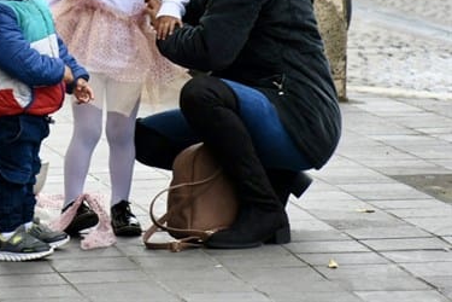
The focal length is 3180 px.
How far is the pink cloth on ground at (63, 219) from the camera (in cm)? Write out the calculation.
Edge pixels: (38, 218), (110, 218)
True size ≈ 24.9 cm
Size in the image = 110 - 38 = 72 px
Distance from the camera = focal length * true size / size in the image = 3180 * 24.9 / 72 = 1099.8 cm
